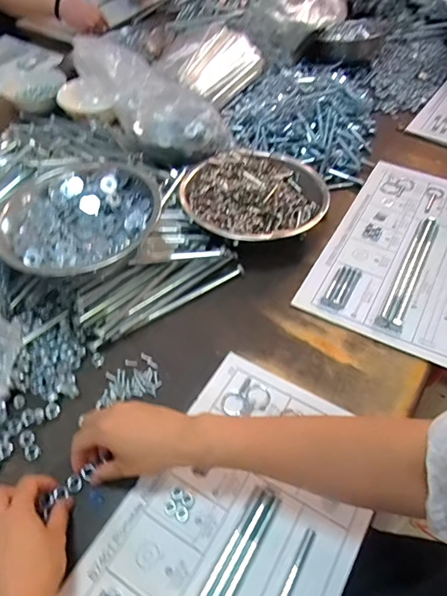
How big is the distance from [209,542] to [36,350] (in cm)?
31.6

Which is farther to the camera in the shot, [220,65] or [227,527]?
[220,65]

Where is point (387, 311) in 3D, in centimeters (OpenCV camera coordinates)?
(23.0, 1.9, 61.5)

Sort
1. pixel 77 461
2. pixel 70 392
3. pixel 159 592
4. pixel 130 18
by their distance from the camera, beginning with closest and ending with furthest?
pixel 159 592
pixel 77 461
pixel 70 392
pixel 130 18

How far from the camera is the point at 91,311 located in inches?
22.93

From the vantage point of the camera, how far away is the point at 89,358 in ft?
1.881

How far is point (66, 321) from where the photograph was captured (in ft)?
1.979

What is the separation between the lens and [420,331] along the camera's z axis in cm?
58.9

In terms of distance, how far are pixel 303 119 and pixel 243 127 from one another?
0.138 meters

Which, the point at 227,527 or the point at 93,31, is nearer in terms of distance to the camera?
the point at 227,527

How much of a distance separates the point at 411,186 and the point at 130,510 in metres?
0.679

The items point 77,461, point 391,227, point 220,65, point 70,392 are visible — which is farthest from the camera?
point 220,65

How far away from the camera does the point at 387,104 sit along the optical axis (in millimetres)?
963

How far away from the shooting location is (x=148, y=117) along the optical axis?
0.692 meters

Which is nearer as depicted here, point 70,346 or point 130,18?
point 70,346

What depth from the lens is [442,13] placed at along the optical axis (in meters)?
1.115

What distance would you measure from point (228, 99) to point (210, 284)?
1.697 feet

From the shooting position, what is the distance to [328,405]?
1.725 ft

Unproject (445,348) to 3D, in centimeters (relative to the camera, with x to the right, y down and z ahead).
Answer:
(28.7, 6.6, 56.9)

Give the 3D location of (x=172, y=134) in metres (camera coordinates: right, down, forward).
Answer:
(-0.082, -0.261, 0.702)

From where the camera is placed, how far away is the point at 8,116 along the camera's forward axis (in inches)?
39.70

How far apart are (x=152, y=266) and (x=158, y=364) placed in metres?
0.144

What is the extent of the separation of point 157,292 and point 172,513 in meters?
0.288
